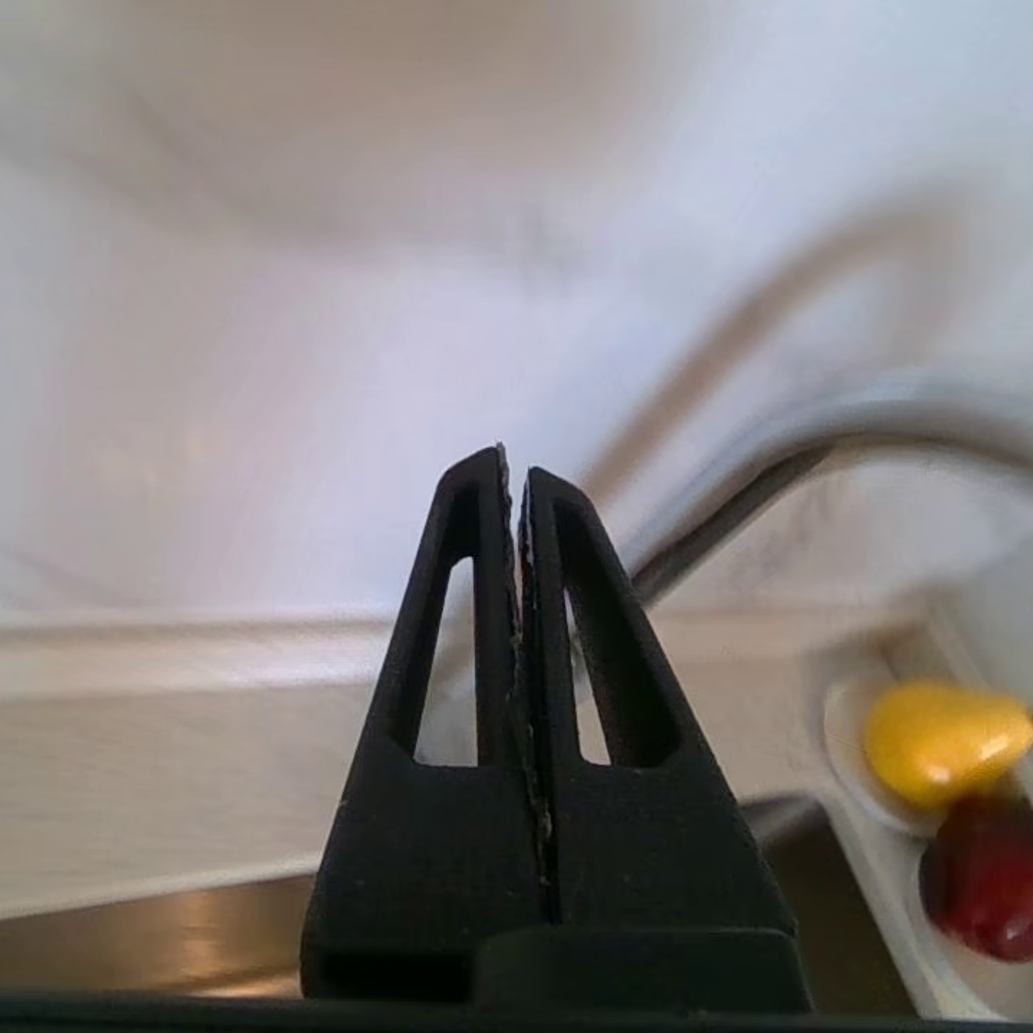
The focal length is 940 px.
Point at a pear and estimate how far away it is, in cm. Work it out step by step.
Position in the image: (946, 742)
Opposite edges: (950, 804), (971, 689)
Span in pixels = sqrt((971 - 950)^2 + (804 - 689)^2) = 117 px
True span ≈ 6.9 cm
Depth = focal length * true span / span in pixels = 940 * 6.9 / 117 = 55.4 cm
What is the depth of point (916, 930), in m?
0.538
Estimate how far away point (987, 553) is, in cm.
60.2
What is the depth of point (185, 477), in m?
0.326
